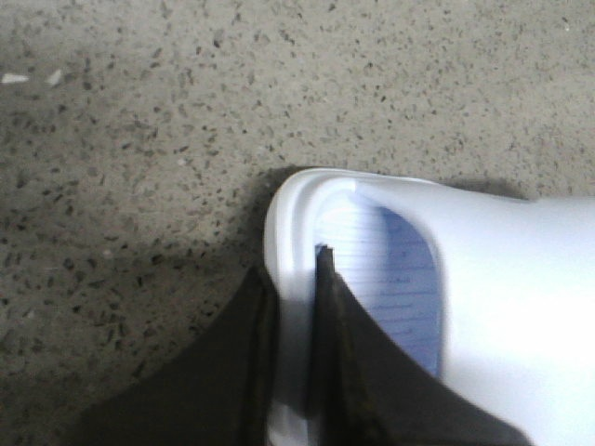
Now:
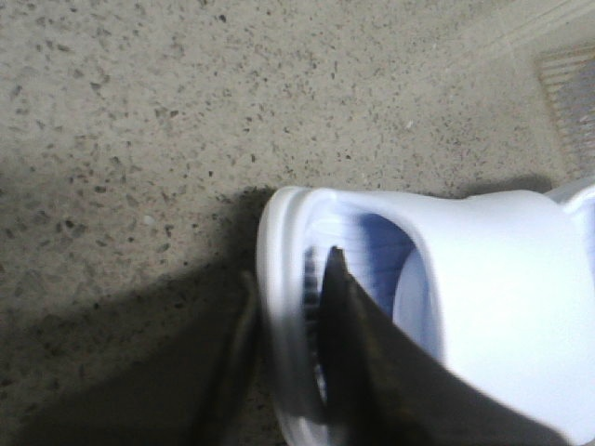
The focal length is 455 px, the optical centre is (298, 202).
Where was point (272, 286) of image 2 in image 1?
moved
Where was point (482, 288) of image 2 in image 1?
out of view
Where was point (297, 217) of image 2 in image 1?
moved
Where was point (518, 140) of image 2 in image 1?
out of view
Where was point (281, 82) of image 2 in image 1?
out of view
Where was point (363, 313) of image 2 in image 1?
on the gripper
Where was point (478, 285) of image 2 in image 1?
out of view
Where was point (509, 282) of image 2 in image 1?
out of view
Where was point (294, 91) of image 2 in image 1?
out of view
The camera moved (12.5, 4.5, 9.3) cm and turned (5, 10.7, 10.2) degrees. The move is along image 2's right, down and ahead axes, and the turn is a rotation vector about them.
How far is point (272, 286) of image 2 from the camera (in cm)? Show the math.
Same point in image 1: it moved, so can't triangulate
Depth by eye ≈ 10.9 cm
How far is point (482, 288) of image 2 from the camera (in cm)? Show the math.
Same point in image 1: out of view, so can't triangulate
Depth by eye ≈ 13.4 cm
